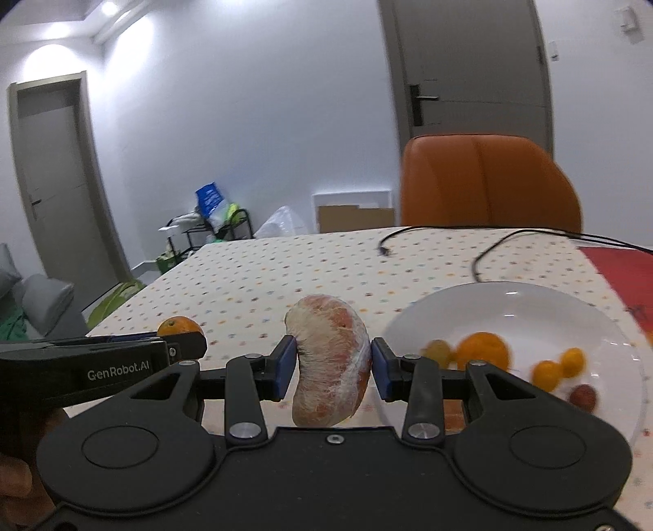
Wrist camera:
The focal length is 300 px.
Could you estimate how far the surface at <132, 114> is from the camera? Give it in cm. 179.6 cm
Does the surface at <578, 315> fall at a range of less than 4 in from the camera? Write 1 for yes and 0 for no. 0
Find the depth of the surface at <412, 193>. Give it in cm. 54.2 cm
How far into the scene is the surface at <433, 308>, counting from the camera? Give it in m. 0.249 m
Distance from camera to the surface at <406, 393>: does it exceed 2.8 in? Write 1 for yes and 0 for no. 1
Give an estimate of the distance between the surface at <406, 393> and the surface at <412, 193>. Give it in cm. 50.0 cm
